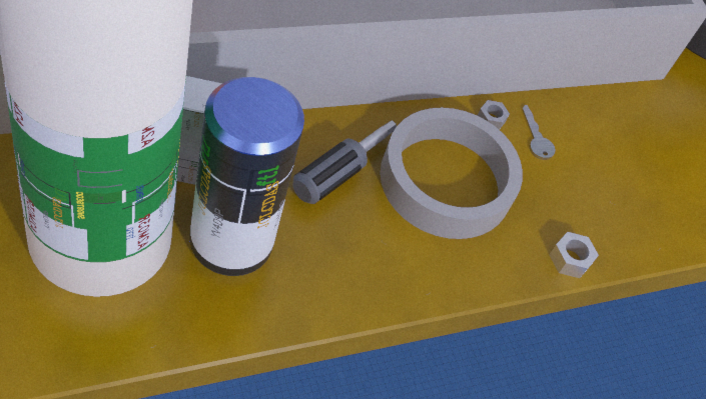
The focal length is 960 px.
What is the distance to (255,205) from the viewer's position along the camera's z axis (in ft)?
1.756

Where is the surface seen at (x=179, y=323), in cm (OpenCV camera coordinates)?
(-10.4, 7.5, 57.6)

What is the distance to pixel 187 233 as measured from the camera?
612 millimetres

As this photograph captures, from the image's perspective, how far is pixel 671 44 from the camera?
74.6cm

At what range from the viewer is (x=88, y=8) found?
0.386 metres

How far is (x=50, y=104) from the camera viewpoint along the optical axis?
0.434 m

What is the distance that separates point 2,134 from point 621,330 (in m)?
1.385

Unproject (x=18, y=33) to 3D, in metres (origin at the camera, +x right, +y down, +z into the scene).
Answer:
(-0.142, -0.071, 0.406)

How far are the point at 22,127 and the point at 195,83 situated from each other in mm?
142

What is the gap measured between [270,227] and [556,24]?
10.49 inches

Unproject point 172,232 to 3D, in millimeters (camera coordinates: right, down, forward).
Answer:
(-115, 21, 611)

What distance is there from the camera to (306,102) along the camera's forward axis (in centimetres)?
68.6

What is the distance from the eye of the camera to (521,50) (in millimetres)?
702

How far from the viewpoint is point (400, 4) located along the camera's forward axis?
76.9 cm

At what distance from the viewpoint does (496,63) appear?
70.7 cm

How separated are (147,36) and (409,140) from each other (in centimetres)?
30.2

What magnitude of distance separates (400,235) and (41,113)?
276 millimetres

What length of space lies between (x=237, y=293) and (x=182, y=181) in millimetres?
89
